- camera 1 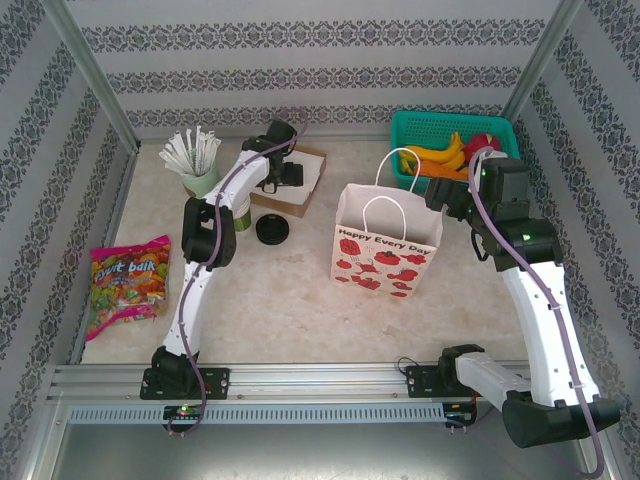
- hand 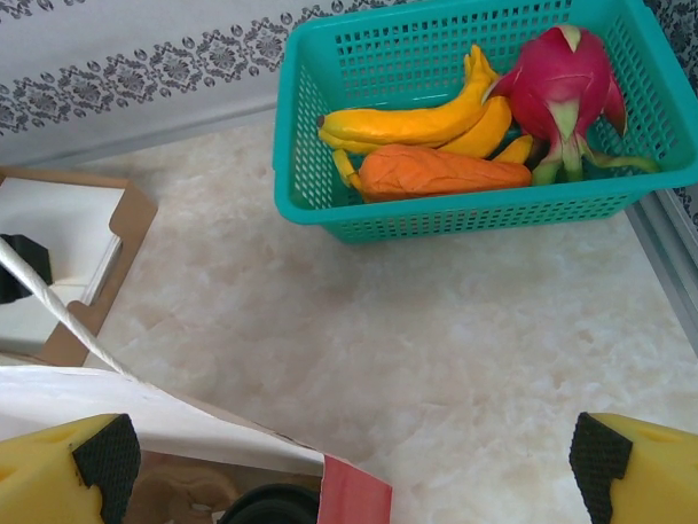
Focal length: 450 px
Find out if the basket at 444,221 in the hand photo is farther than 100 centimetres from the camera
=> no
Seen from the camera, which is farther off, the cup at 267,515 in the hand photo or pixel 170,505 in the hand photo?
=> pixel 170,505 in the hand photo
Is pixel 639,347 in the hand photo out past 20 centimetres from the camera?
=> yes
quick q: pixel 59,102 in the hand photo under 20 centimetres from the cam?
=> no
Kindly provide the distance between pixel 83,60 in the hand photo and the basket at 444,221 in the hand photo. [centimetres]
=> 46.1 centimetres
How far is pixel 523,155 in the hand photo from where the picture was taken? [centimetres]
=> 44.7 centimetres
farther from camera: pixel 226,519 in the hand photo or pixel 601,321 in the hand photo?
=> pixel 601,321 in the hand photo
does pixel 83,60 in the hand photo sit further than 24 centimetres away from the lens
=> yes
